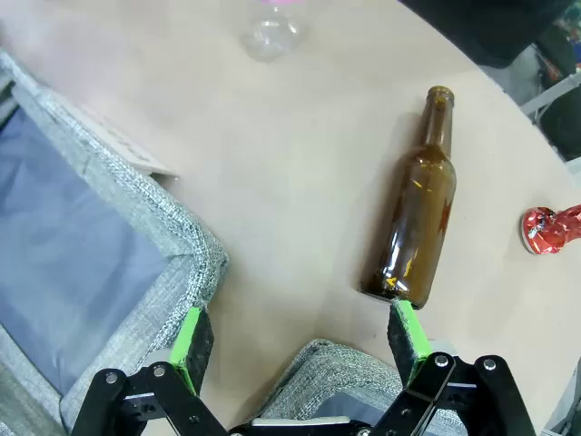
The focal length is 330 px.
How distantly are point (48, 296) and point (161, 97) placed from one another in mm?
196

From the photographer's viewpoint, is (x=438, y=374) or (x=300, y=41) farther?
(x=300, y=41)

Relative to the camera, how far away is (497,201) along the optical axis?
0.295 m

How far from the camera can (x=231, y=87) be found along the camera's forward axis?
0.883 feet

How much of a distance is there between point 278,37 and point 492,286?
32.2 centimetres

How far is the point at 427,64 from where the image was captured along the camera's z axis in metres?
0.304

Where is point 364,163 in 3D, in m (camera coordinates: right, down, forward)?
(0.064, -0.052, 0.277)

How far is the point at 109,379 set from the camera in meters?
0.085

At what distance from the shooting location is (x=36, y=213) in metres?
0.222

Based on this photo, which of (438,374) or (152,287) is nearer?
(438,374)

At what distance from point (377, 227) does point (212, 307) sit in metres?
0.149

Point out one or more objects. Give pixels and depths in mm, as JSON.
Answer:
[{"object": "crushed red can", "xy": [554, 228], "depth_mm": 257}, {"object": "fallen brown bottle", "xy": [422, 219], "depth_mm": 226}]

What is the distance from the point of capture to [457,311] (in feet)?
0.893

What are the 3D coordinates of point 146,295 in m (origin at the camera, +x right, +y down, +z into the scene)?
(-0.106, 0.052, 0.221)

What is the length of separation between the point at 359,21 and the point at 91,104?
0.927 feet

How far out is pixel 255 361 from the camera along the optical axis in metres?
0.243

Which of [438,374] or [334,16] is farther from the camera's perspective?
[334,16]

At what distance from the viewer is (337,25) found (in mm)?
294
